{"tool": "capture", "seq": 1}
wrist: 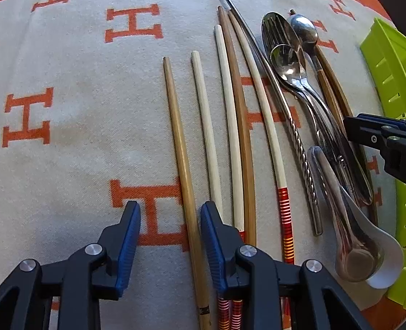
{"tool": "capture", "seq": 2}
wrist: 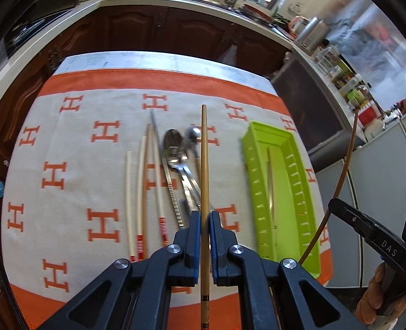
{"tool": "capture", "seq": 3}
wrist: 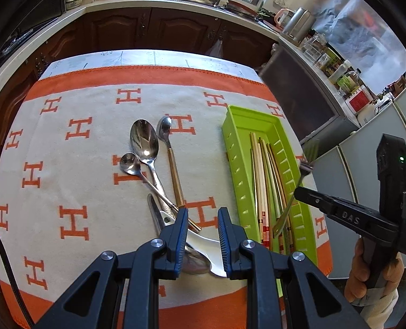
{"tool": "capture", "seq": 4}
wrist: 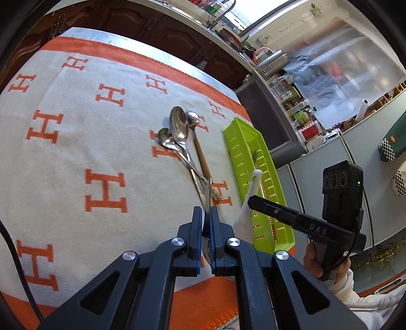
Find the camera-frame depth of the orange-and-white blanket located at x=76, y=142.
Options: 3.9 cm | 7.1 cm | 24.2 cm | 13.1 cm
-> 13.1 cm
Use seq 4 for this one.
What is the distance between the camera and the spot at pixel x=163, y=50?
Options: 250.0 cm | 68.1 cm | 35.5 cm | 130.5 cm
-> 68.1 cm
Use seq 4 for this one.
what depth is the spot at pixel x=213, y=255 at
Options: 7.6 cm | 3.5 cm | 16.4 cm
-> 7.6 cm
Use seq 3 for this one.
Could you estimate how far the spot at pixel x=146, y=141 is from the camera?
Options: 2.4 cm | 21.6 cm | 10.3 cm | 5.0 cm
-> 21.6 cm
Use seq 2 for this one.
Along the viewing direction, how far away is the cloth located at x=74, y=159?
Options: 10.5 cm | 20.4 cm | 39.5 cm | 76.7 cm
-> 20.4 cm
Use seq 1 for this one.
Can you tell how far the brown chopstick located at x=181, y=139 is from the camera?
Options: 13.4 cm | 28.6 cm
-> 13.4 cm
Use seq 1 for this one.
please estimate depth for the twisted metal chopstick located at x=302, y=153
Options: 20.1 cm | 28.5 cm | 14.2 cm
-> 14.2 cm
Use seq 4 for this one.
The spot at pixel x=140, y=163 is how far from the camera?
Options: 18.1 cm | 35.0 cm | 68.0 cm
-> 18.1 cm
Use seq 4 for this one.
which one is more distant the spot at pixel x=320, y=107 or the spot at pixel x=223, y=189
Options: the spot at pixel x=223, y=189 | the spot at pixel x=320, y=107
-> the spot at pixel x=320, y=107
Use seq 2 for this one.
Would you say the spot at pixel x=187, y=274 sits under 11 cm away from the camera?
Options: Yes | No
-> Yes
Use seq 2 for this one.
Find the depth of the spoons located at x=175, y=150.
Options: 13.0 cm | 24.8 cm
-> 24.8 cm
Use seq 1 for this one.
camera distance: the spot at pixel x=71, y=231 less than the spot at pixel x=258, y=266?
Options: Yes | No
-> No
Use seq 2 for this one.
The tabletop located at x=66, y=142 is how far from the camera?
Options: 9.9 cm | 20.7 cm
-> 20.7 cm
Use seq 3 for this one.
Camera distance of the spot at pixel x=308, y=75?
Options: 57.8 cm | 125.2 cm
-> 57.8 cm
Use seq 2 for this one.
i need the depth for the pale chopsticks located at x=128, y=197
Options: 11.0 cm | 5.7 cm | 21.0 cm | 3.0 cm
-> 21.0 cm
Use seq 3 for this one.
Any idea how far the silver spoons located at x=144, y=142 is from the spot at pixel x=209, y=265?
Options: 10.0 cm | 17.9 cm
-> 17.9 cm
